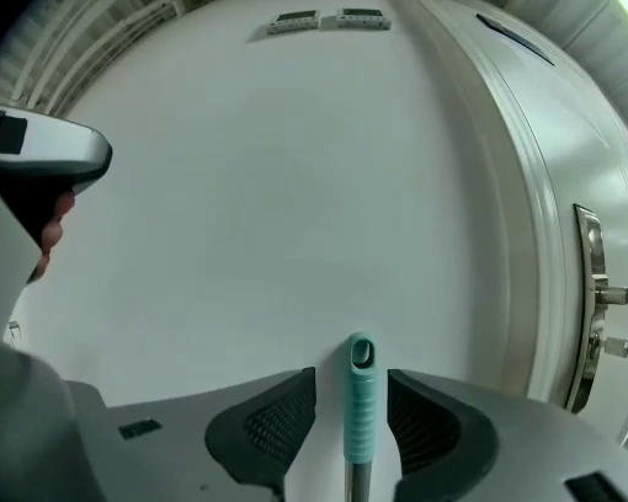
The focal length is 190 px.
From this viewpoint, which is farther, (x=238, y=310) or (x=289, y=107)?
(x=289, y=107)

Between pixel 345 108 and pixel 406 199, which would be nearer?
pixel 406 199

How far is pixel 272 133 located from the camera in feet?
0.55

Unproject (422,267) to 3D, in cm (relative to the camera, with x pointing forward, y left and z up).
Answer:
(12.5, -8.2, -1.1)

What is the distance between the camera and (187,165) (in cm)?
17.6

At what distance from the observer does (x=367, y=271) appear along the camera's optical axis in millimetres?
131

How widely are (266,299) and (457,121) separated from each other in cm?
25.6

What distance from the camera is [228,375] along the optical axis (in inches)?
5.10

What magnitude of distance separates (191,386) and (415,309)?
0.21 metres

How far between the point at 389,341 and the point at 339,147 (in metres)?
0.17

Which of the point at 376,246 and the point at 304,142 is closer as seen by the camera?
the point at 376,246

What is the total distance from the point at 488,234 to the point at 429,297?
0.270 ft

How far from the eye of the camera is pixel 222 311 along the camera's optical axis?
0.14 m

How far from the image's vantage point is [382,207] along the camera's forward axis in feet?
0.45

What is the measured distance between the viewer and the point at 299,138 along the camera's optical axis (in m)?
0.16

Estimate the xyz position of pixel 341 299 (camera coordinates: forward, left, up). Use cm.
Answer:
(12.9, -1.9, -3.5)

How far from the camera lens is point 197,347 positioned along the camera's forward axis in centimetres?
13.9

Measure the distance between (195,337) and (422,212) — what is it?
0.22 meters

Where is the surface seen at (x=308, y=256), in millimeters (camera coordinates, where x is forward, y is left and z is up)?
(139, 4, -4)

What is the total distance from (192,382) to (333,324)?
0.461ft

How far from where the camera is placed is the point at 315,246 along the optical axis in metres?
0.14
